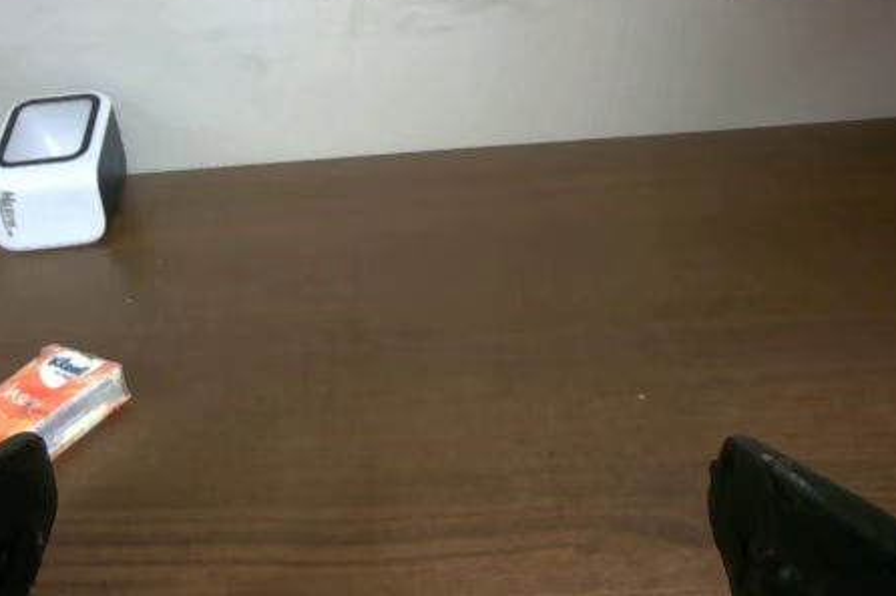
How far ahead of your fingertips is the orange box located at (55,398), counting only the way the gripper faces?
approx. 0.188 metres

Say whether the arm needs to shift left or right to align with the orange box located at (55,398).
left

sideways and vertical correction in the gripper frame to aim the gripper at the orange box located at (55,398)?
left by 0.161 metres / down by 0.139 metres

